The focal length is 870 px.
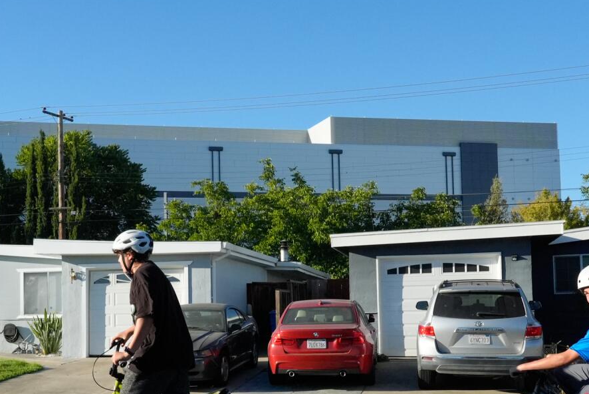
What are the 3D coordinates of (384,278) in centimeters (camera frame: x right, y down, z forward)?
(209, 194, 2095)

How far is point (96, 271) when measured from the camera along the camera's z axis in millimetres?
21068

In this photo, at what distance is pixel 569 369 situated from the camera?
18.8 feet

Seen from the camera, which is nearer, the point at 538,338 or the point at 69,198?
the point at 538,338

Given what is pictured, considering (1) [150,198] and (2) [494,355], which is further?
(1) [150,198]

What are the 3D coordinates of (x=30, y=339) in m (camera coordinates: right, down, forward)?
(-7.08, 3.80, 22.59)

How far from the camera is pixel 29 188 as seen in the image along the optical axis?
47.7 m

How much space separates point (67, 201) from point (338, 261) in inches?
635

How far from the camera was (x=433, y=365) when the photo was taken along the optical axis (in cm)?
1349

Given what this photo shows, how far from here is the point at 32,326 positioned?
72.8ft

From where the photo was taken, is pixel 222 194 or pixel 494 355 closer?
pixel 494 355

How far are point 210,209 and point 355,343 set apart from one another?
3329 cm

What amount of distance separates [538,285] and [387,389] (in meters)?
8.54

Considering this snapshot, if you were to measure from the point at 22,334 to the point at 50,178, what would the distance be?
93.8 feet

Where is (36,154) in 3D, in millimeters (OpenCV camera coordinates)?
(-14906, -2539, 49324)

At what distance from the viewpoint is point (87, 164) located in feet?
177

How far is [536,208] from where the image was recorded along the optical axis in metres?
56.8

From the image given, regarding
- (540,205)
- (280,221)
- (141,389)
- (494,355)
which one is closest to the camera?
(141,389)

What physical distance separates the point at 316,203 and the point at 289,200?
1.37 meters

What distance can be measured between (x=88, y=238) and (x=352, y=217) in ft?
60.8

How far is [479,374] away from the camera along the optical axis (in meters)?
13.2

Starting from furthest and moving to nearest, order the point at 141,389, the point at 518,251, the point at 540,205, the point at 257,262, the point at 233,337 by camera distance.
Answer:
the point at 540,205 → the point at 257,262 → the point at 518,251 → the point at 233,337 → the point at 141,389

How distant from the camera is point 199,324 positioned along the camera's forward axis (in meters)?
16.8
